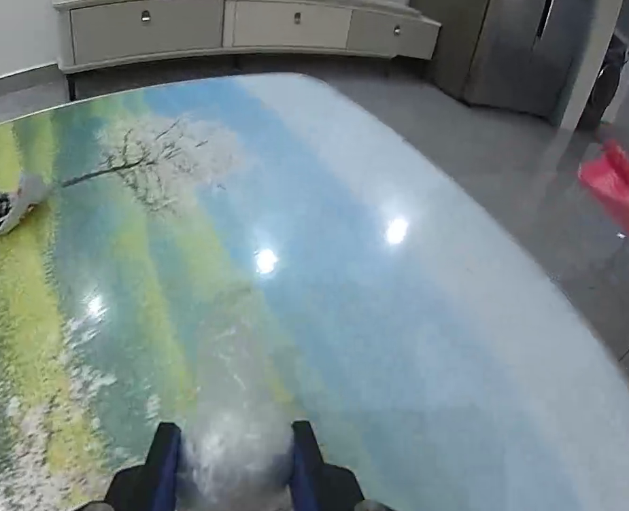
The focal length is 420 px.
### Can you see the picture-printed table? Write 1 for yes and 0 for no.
1

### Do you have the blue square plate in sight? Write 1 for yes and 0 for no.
0

